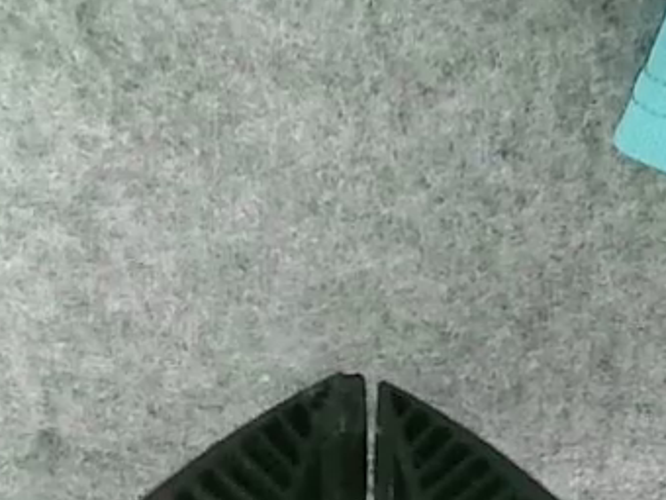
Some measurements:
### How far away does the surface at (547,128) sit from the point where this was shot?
20.1 centimetres

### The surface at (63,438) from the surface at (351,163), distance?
11.6 centimetres

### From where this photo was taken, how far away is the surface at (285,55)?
20.2 centimetres

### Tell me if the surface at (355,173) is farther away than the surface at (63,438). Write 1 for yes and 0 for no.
0

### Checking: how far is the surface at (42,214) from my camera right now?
22.7 centimetres

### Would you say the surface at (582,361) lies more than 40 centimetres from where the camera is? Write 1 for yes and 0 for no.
0

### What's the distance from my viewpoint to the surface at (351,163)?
21.1 centimetres

